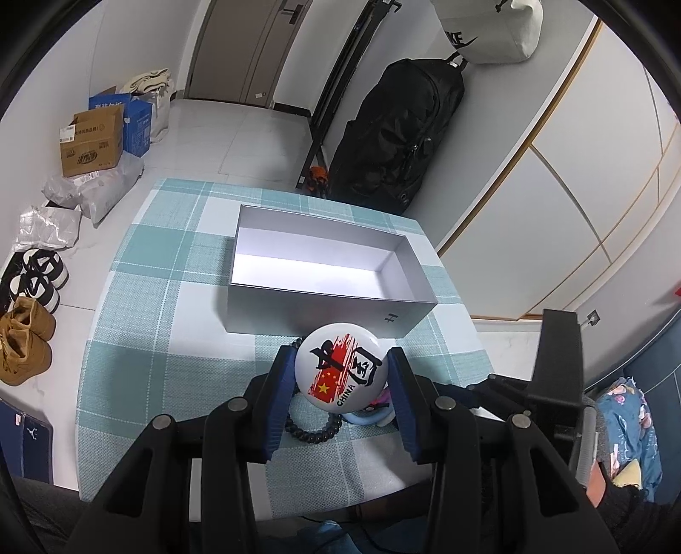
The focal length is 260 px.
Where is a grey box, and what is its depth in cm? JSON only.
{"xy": [301, 274], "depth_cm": 27.4}
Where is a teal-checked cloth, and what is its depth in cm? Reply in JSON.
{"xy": [159, 350], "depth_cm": 16.6}
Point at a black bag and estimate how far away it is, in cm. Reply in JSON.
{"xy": [386, 148], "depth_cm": 47.9}
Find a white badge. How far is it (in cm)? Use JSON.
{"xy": [341, 364], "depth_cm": 10.9}
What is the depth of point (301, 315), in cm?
20.6
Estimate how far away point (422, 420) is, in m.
0.070
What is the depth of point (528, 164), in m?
0.363
